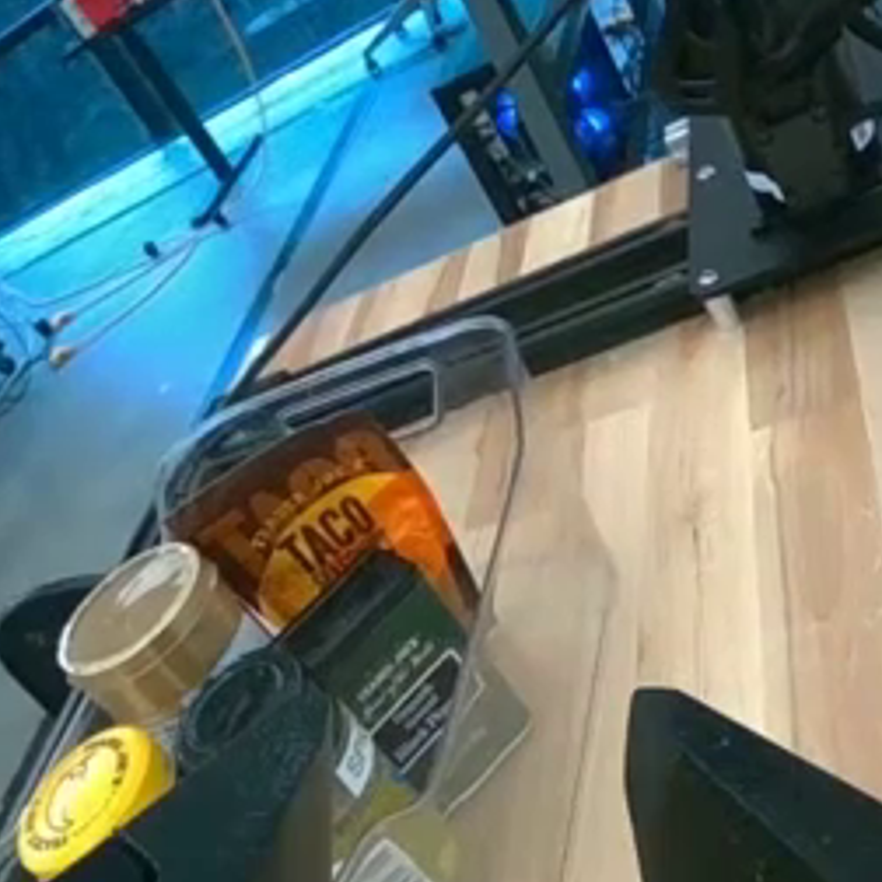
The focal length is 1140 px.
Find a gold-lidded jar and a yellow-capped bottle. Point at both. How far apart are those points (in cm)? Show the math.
Gold-lidded jar: at (141, 621), depth ≈ 36.8 cm
Yellow-capped bottle: at (89, 796), depth ≈ 31.1 cm
Offset in the image plane ≈ 4.4 cm
Depth offset = 36.8 - 31.1 = 5.7 cm
Straight-line distance = √(offset in the image plane² + depth offset²) = √(4.4² + 5.7²) = 7.2 cm
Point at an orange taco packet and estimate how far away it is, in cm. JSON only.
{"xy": [330, 537], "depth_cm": 41.1}
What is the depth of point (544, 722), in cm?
40.4
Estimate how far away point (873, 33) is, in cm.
48.0
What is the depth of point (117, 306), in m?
4.465
